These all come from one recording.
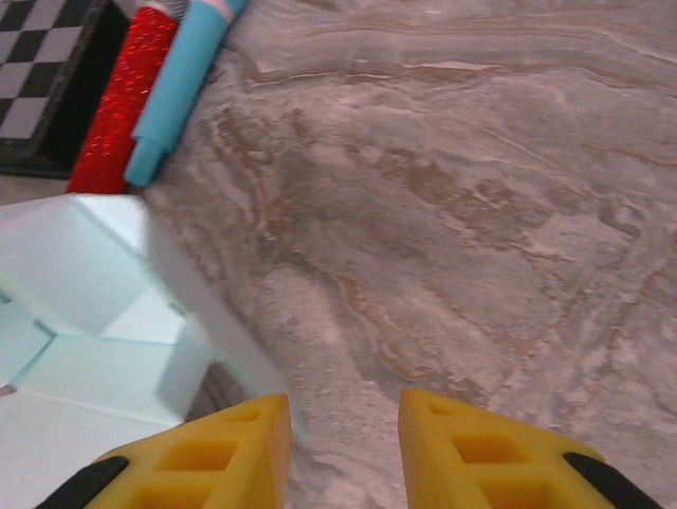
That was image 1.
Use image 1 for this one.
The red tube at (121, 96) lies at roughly 0.344 meters from the camera.
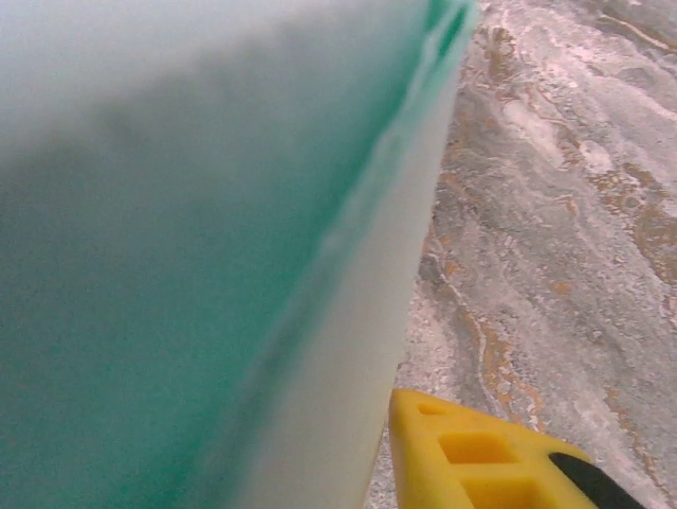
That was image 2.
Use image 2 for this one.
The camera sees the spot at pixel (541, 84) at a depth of 0.201 meters.
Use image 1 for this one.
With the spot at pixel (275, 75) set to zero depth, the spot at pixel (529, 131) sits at -0.075 meters.
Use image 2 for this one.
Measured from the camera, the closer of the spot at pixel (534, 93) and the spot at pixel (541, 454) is the spot at pixel (541, 454).
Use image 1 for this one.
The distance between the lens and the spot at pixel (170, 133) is 0.344 meters.
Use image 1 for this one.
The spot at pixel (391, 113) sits 0.314 meters from the camera.
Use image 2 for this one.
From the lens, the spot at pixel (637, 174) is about 0.189 meters away.
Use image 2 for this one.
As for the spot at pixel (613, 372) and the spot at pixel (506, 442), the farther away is the spot at pixel (613, 372).
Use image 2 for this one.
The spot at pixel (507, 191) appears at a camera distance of 0.191 meters.
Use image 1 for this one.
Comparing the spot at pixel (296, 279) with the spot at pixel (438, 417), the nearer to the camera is the spot at pixel (438, 417).
